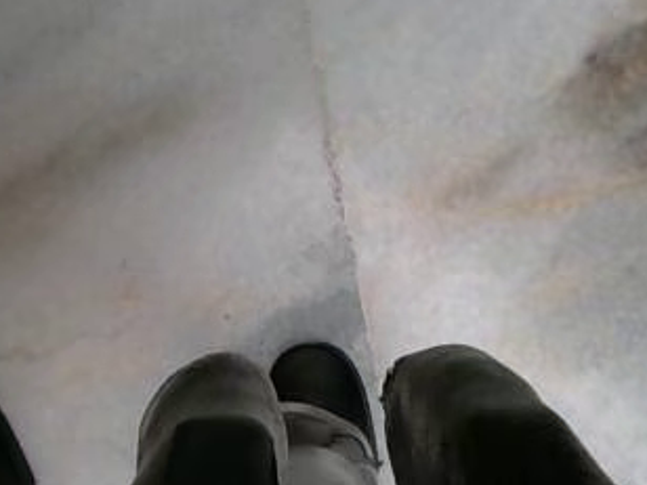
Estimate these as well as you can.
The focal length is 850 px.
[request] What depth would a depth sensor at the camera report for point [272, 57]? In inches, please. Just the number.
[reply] 24.6
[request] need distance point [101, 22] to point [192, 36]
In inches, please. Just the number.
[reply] 2.7
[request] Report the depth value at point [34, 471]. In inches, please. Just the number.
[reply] 24.3
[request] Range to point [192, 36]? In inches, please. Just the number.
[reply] 24.7
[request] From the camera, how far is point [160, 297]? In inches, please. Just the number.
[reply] 24.4
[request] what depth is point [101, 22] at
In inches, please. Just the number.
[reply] 24.8
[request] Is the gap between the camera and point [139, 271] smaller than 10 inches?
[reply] no
